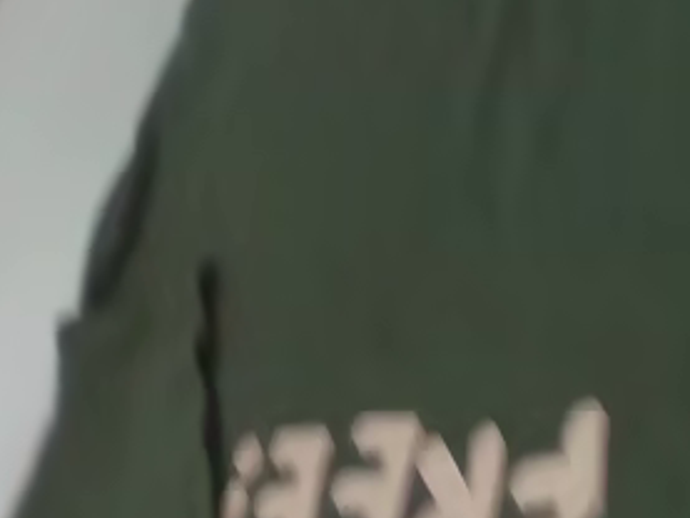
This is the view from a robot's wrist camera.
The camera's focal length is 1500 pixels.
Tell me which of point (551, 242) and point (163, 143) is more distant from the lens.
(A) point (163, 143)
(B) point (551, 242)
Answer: A
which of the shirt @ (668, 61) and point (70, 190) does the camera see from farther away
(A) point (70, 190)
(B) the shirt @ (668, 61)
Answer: A
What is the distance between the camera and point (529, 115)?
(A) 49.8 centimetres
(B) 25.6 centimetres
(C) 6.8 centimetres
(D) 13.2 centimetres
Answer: A
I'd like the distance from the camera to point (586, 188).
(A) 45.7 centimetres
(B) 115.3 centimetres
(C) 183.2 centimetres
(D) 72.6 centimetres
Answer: A
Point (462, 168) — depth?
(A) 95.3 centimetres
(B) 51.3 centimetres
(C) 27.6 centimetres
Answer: B
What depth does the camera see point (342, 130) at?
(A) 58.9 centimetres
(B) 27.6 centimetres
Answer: A
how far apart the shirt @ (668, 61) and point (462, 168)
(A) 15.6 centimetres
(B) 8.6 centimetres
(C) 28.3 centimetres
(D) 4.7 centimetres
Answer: B
